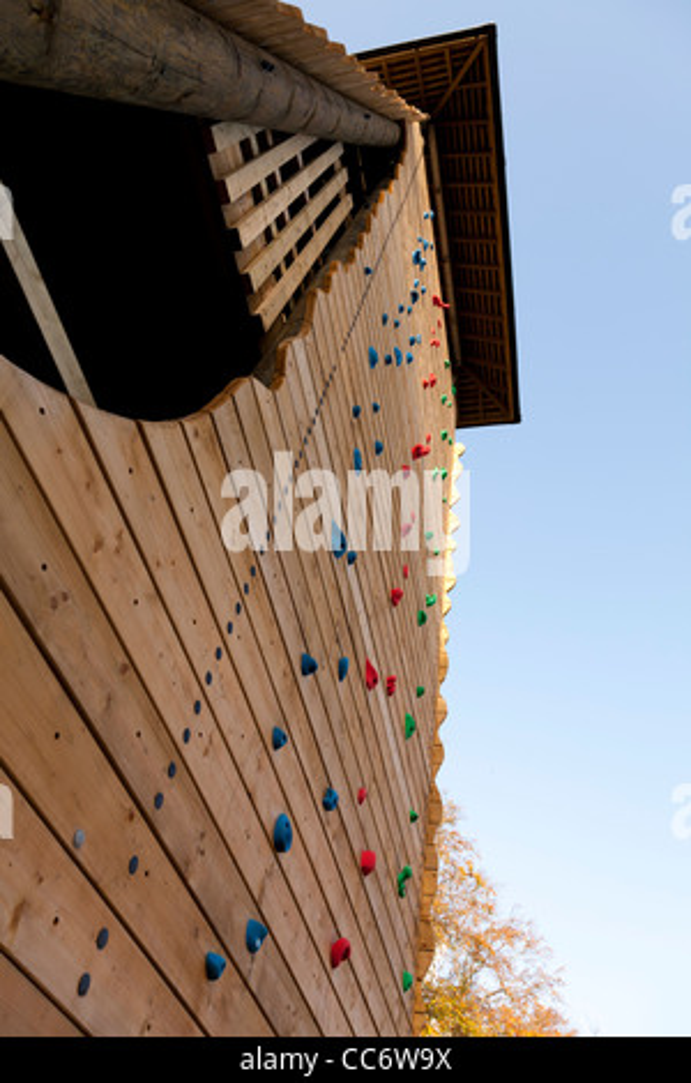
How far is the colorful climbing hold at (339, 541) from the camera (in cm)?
344.5
